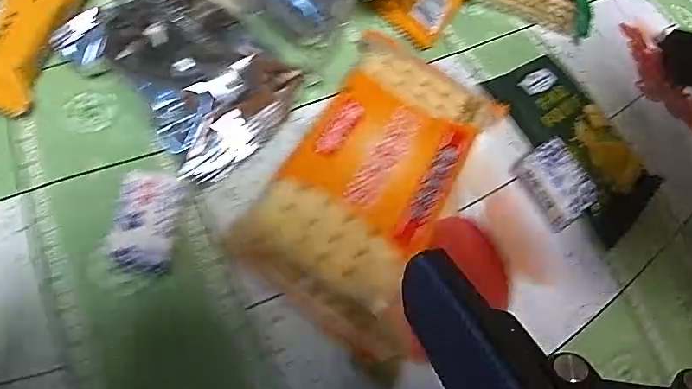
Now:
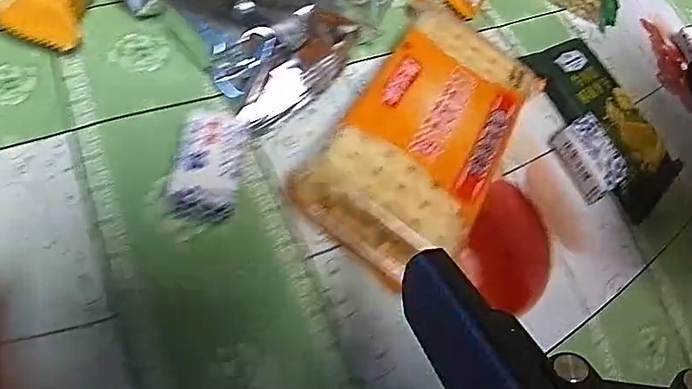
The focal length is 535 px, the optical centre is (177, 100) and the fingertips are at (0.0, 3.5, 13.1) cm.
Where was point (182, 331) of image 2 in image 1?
[126, 380]
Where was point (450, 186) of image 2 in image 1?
[388, 233]
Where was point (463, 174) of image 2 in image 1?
[404, 218]
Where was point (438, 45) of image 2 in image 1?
[381, 85]
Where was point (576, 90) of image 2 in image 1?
[541, 113]
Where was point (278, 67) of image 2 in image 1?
[219, 120]
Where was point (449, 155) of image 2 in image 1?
[388, 201]
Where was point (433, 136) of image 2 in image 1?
[371, 182]
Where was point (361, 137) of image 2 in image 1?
[296, 189]
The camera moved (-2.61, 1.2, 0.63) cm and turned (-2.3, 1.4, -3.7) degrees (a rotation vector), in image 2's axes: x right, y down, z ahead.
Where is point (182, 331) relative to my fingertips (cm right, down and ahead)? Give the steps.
Match in image 1: (126, 380)
Lens distortion: too large to triangulate
Depth ≈ 14.4 cm
Right of the camera ≈ 0.1 cm
Down from the camera ≈ 6.7 cm
Offset = (right, down, depth) − fingertips = (0.1, 6.7, 14.4) − (0.0, 3.5, 13.1) = (0.1, 3.2, 1.3) cm
Between the fingers? no
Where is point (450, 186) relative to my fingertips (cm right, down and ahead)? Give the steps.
Match in image 1: (388, 233)
Lens distortion: too large to triangulate
Depth ≈ 15.1 cm
Right of the camera ≈ 8.6 cm
Down from the camera ≈ 2.7 cm
Offset = (right, down, depth) − fingertips = (8.6, 2.7, 15.1) − (0.0, 3.5, 13.1) = (8.6, -0.8, 2.0) cm
Between the fingers? no
